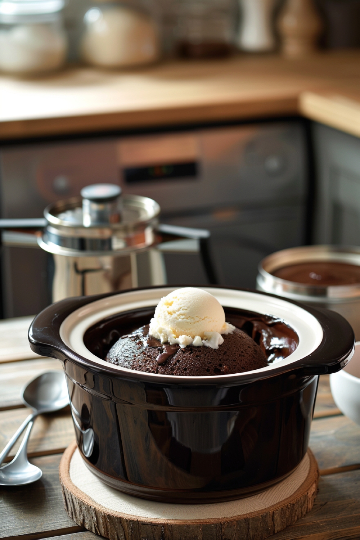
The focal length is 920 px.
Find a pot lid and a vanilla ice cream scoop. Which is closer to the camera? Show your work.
Pot lid: at (100, 223), depth ~ 103.0 cm
Vanilla ice cream scoop: at (190, 319), depth ~ 74.2 cm
Comparison: 74.2 < 103.0
Answer: vanilla ice cream scoop
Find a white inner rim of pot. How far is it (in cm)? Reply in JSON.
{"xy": [224, 297], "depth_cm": 81.6}
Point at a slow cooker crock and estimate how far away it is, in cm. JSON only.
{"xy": [190, 408], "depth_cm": 67.4}
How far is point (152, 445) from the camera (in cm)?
69.7
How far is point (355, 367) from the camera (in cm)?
85.2
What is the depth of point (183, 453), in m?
0.69
